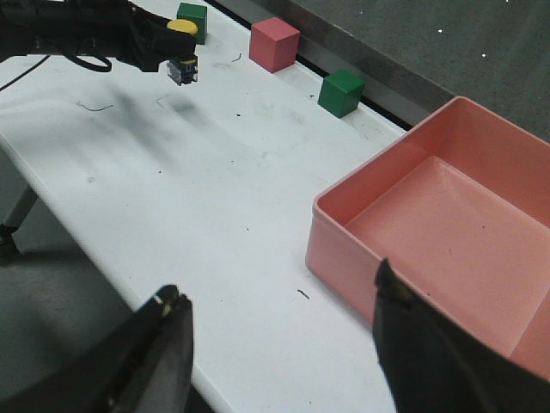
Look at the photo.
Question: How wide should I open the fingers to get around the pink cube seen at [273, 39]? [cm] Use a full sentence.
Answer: The width of the pink cube seen at [273, 39] is 8.1 centimetres.

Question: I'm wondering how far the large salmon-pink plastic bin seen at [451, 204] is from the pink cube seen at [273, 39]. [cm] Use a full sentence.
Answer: The straight-line distance between the pink cube seen at [273, 39] and the large salmon-pink plastic bin seen at [451, 204] is 37.5 centimetres.

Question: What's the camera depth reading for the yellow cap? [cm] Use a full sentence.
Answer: The yellow cap appears at a camera distance of 54.1 centimetres.

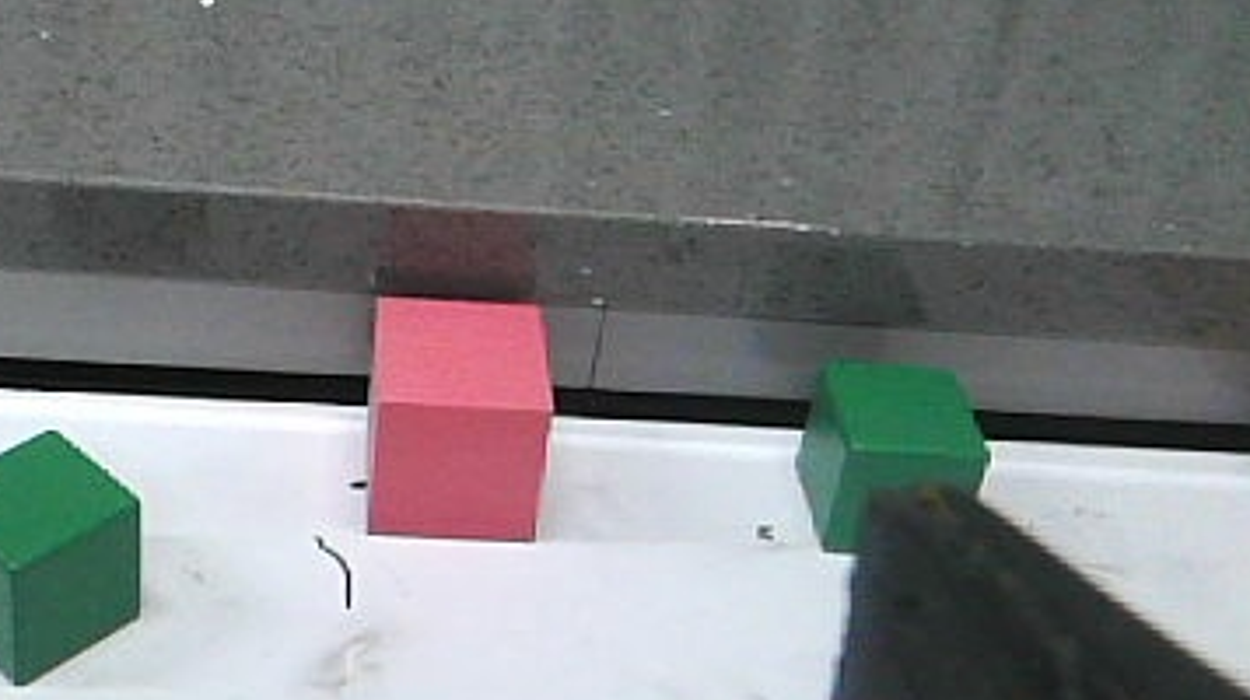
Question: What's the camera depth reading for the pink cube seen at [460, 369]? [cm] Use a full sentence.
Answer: The pink cube seen at [460, 369] appears at a camera distance of 58.5 centimetres.

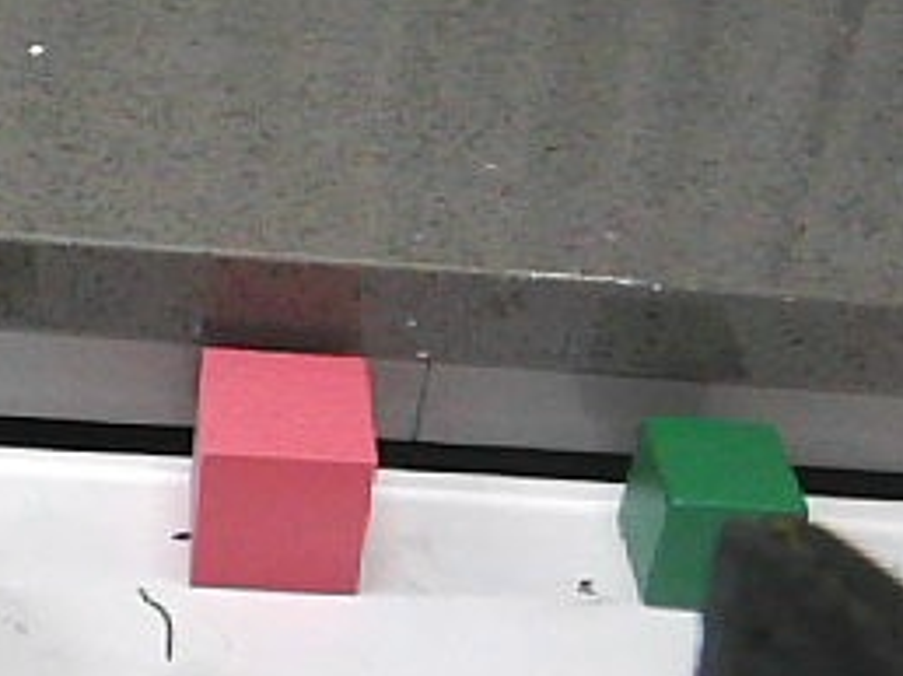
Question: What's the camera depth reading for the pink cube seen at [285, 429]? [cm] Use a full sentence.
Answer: The pink cube seen at [285, 429] appears at a camera distance of 58.4 centimetres.

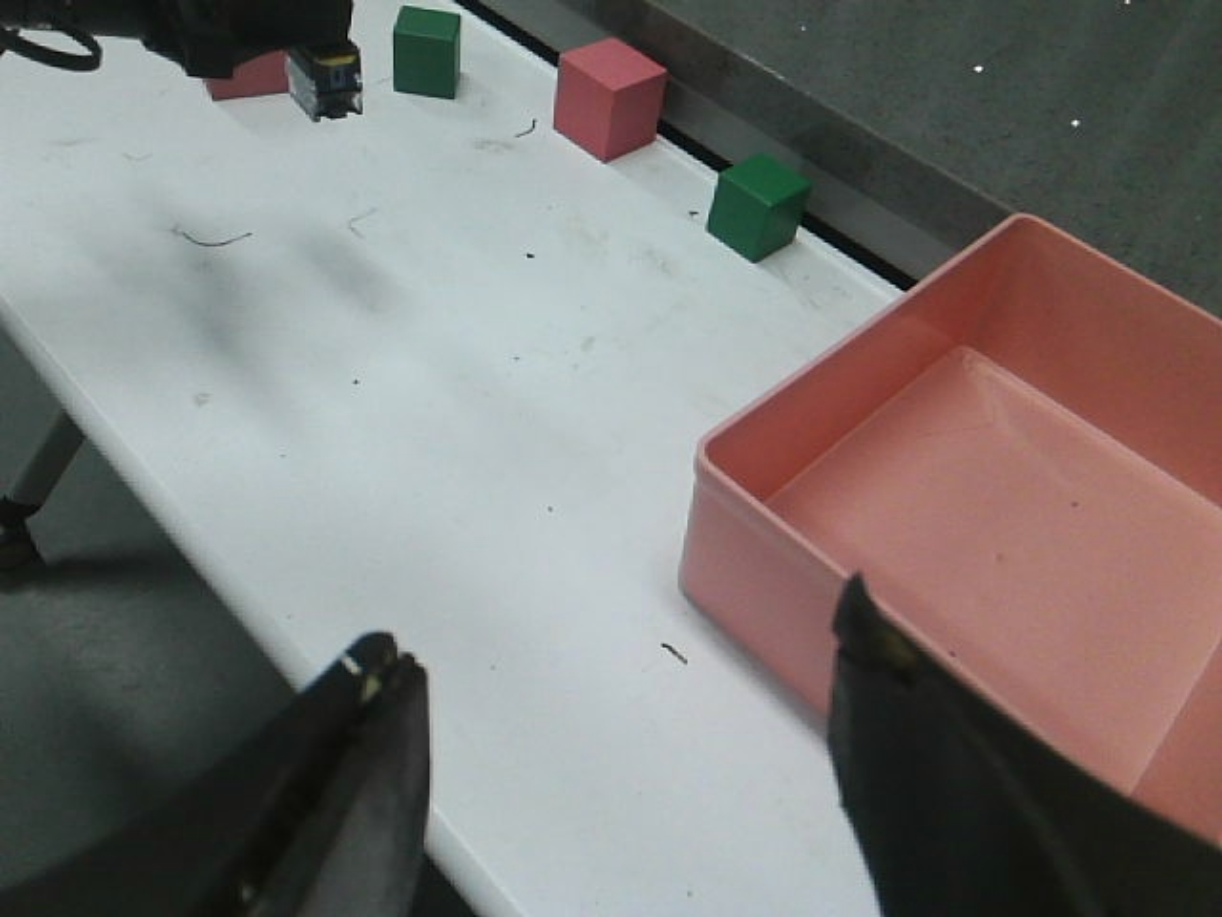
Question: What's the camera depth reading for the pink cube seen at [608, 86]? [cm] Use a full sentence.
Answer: The pink cube seen at [608, 86] appears at a camera distance of 68.9 centimetres.

